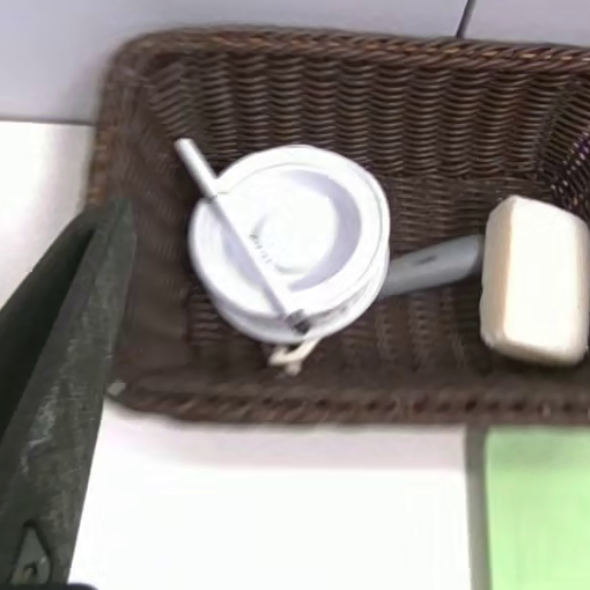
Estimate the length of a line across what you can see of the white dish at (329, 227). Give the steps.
Actual size ≈ 11.0 cm
Opposite edges: (189, 244), (388, 244)
Apparent size = 388 − 189 = 199 px
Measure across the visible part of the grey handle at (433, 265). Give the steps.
Actual size ≈ 5.8 cm
Opposite edges: (385, 280), (482, 252)
Apparent size = √((482 − 385)² + (280 − 252)²) = 101 px
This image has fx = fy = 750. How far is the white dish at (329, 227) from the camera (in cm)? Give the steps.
Depth = focal length × actual size ÷ apparent size = 750 × 11.0 ÷ 199 = 41.5 cm
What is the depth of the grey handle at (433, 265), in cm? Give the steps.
Depth = focal length × actual size ÷ apparent size = 750 × 5.8 ÷ 101 = 43.1 cm
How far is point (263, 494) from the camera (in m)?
0.40
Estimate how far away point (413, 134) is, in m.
0.45
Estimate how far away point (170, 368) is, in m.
0.38
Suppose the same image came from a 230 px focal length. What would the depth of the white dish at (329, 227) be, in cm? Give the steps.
Depth = focal length × actual size ÷ apparent size = 230 × 11.0 ÷ 199 = 12.7 cm
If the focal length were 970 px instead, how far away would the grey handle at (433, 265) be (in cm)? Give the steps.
Depth = focal length × actual size ÷ apparent size = 970 × 5.8 ÷ 101 = 55.7 cm
